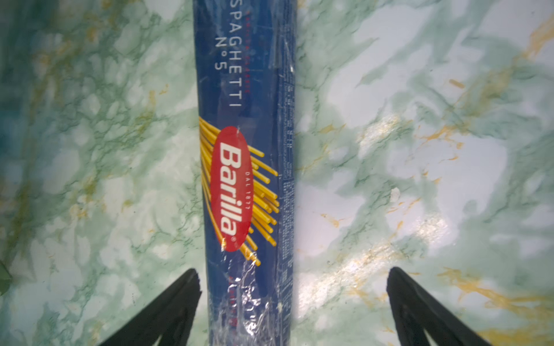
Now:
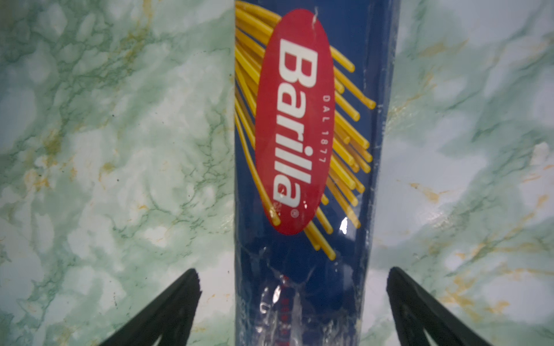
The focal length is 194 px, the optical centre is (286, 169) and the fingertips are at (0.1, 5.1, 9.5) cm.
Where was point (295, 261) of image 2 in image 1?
[236, 267]
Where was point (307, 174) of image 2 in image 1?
[239, 216]
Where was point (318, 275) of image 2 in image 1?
[250, 275]
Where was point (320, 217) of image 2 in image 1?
[249, 240]
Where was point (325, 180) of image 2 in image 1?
[250, 219]
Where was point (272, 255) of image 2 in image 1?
[222, 264]
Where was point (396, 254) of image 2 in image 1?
[316, 261]
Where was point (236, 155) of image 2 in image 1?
[203, 202]
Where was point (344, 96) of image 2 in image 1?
[258, 170]
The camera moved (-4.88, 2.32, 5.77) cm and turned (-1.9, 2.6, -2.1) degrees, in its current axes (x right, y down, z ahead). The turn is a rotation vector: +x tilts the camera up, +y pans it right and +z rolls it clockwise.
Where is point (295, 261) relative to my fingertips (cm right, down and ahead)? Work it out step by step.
Match in image 1: (236, 267)
Lens distortion: small
Without the rotation = (236, 267) rotated by (1.9, -2.6, 2.1) degrees = (224, 258)
Disparity in x = 224 - 295 = -71 px
Pixels from centre = 224 - 286 = -62 px
Depth = (focal length * move right - pixels from centre * move ahead) / disparity = (194 * (-4.88) - (-62) * 5.77) / (-71) = (-946.72 - (-357.74)) / (-71) = -588.98 / (-71) = 8.3 cm
Right of the camera ~ 0.4 cm
Down from the camera ~ 3.7 cm
From the fingertips = (right, down, depth) - fingertips = (0.4, 3.7, 8.3) - (0.1, 5.1, 9.5) = (0.3, -1.4, -1.2) cm
Would the fingertips close on that exact spot? maybe
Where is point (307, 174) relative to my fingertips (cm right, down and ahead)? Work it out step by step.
Match in image 1: (239, 216)
Lens distortion: small
Without the rotation = (239, 216) rotated by (1.9, -2.6, 2.1) degrees = (228, 208)
Disparity in x = 228 - 307 = -79 px
Pixels from centre = 228 - 286 = -58 px
Depth = (focal length * move right - pixels from centre * move ahead) / disparity = (194 * (-4.88) - (-58) * 5.77) / (-79) = (-946.72 - (-334.66)) / (-79) = -612.06 / (-79) = 7.7 cm
Right of the camera = (x - centre x) * depth / focal length = (307 - 286) * 7.7 / 194 = 0.8 cm
Down from the camera = (y - centre y) * depth / focal length = (174 - 169) * 7.7 / 194 = 0.2 cm
From the fingertips = (right, down, depth) - fingertips = (0.8, 0.2, 7.7) - (0.1, 5.1, 9.5) = (0.7, -4.9, -1.8) cm
Would the fingertips close on that exact spot? no
